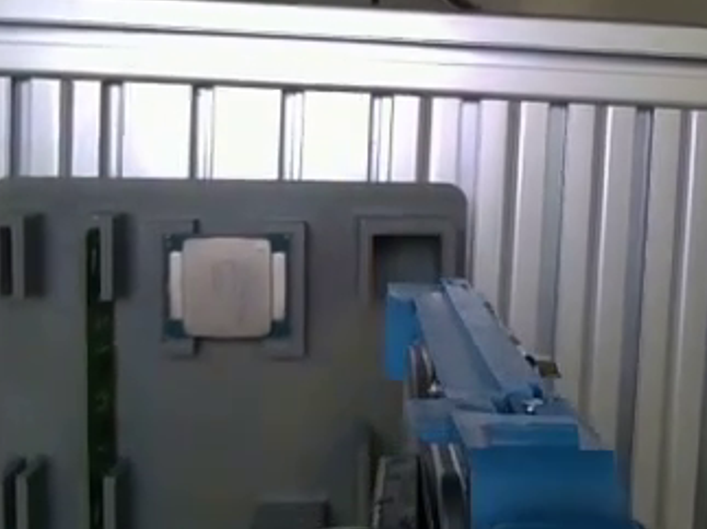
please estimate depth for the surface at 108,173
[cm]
Roughly 38.4 cm.
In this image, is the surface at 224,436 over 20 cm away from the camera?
yes
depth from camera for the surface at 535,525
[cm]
About 10.9 cm from the camera.
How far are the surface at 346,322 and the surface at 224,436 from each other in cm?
approx 7.3 cm
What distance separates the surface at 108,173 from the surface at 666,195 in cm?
About 25.0 cm.
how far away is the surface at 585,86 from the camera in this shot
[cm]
Its depth is about 38.3 cm.
